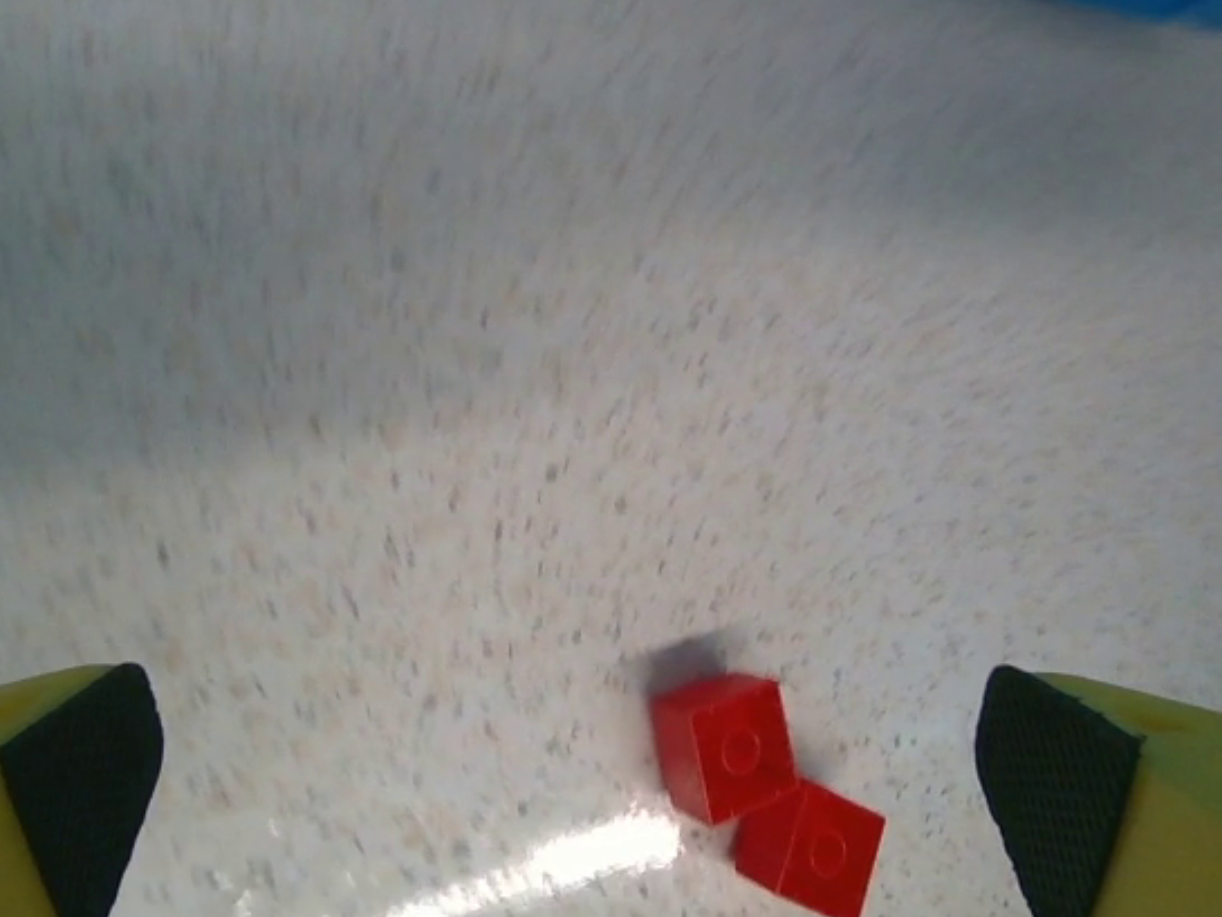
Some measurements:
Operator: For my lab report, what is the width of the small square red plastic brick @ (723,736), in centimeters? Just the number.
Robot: 3.7
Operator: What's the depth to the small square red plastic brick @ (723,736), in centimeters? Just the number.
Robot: 23.8
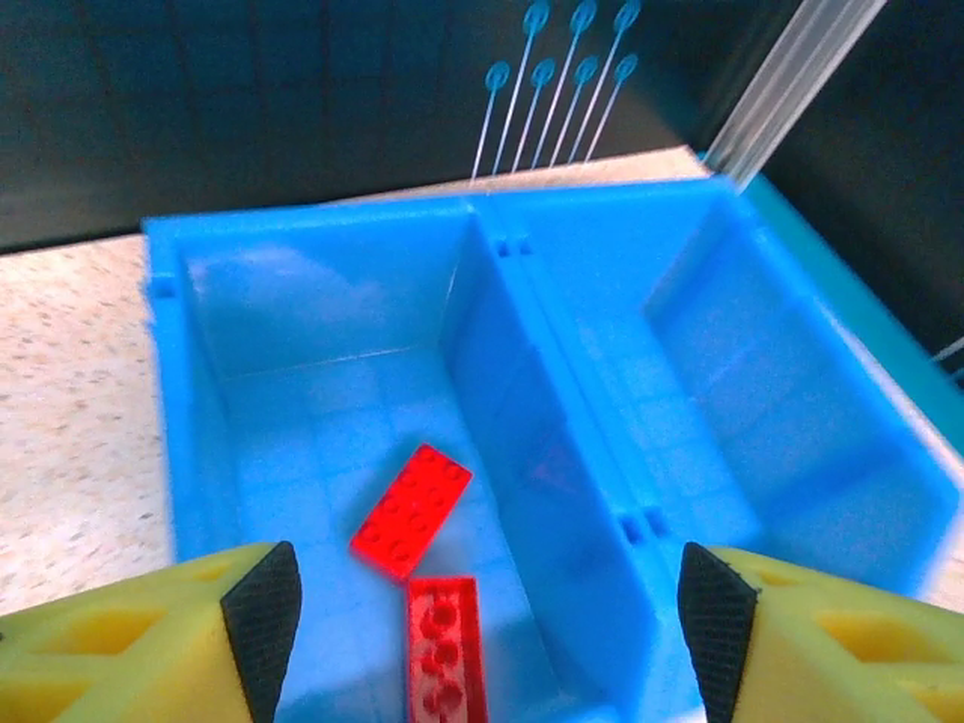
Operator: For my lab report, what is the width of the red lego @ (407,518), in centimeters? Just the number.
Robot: 3.1
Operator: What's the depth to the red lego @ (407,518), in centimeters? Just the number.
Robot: 28.2
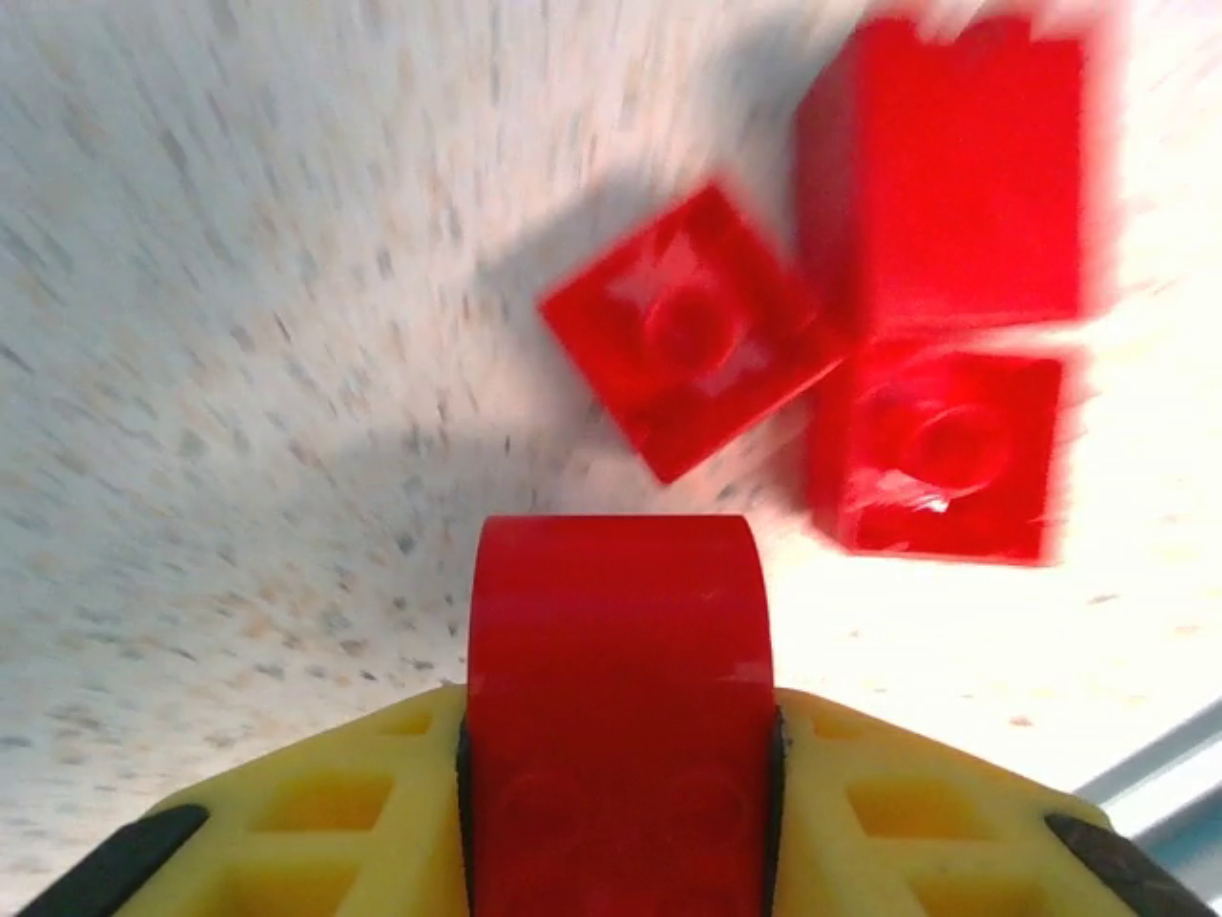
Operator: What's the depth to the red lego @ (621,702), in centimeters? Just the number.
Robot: 7.5
